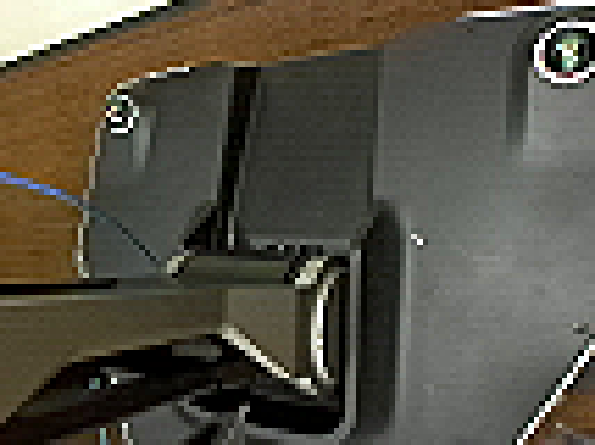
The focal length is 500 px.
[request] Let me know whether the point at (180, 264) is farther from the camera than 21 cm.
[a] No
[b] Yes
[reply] [b] Yes
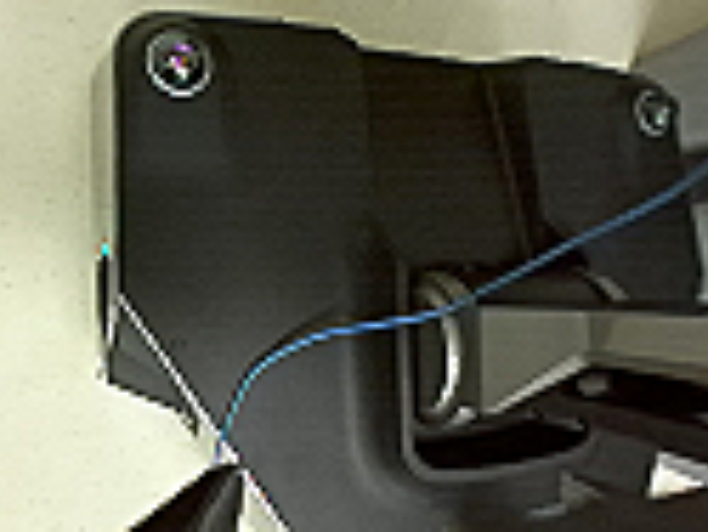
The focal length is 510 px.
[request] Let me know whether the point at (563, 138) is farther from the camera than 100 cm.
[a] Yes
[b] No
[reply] [b] No
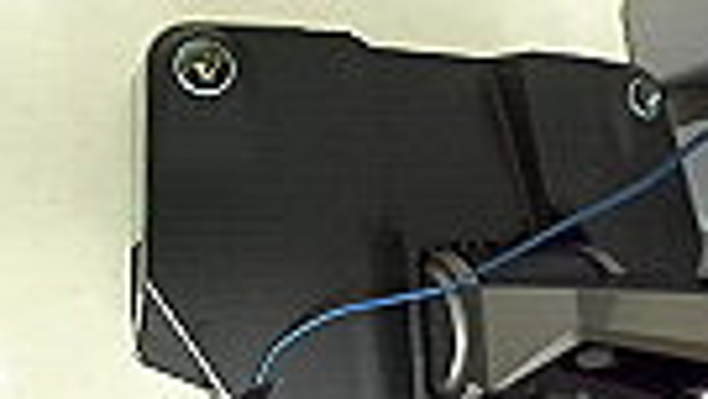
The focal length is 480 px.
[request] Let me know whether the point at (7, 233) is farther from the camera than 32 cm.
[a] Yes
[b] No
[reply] [a] Yes
